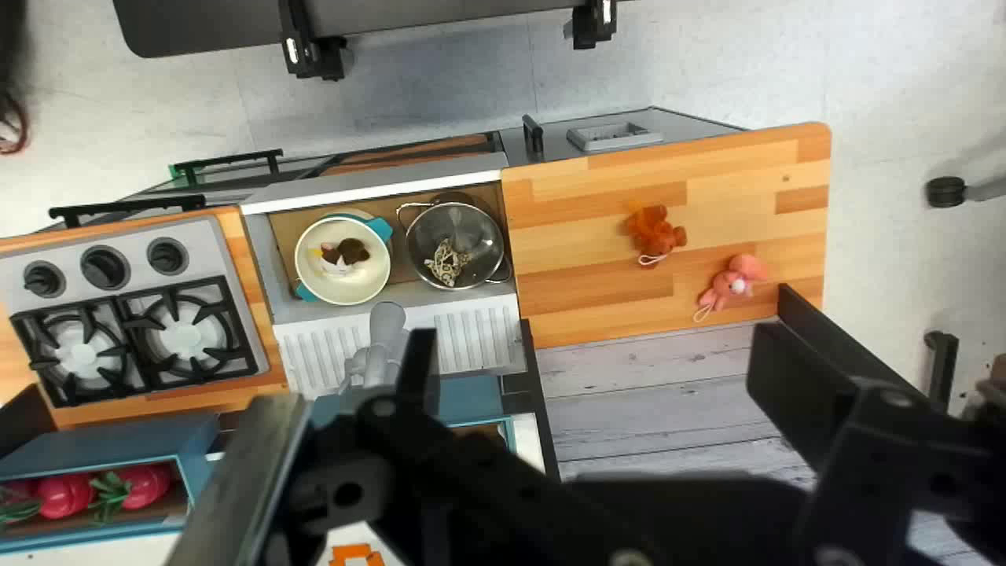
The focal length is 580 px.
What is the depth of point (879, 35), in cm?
120.4
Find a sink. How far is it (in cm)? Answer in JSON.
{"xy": [378, 185], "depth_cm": 72.2}
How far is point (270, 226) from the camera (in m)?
0.767
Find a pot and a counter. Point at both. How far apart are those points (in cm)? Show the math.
Pot: pixel (357, 290), depth: about 78.5 cm
Counter: pixel (581, 272), depth: about 72.2 cm
Offset in the image plane: about 29.6 cm
Depth offset = 78.5 - 72.2 = 6.3 cm
Total distance = sqrt(offset in the image plane^2 + depth offset^2) = sqrt(29.6^2 + 6.3^2) = 30.3 cm
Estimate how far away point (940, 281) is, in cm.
139.0
